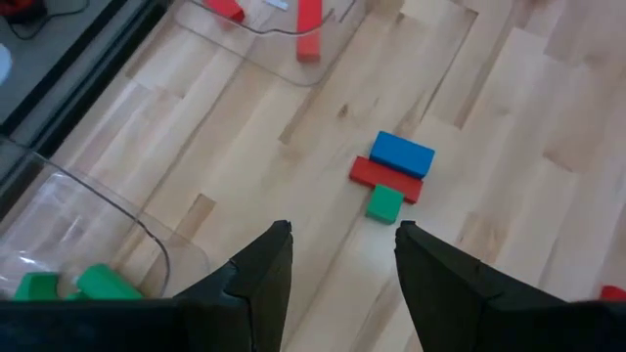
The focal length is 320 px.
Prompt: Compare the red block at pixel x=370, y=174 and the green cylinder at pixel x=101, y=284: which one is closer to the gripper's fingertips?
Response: the red block

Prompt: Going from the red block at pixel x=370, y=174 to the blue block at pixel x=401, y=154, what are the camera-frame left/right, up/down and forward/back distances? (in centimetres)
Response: 3.0 cm right, 2.0 cm up and 0.9 cm back

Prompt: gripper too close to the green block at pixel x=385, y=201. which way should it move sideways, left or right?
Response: left

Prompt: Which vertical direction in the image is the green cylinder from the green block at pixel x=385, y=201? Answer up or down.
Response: down

